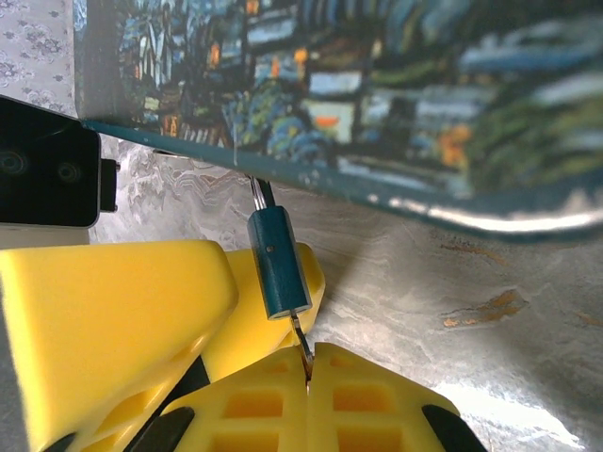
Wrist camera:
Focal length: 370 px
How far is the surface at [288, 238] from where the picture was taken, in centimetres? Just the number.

10.0

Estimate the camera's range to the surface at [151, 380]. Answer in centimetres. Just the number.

6.6

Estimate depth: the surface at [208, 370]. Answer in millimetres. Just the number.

113

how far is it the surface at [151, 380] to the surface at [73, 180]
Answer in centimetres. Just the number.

9.2

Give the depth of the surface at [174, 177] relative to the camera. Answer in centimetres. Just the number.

26.5

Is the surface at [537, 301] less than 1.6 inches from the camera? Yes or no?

No

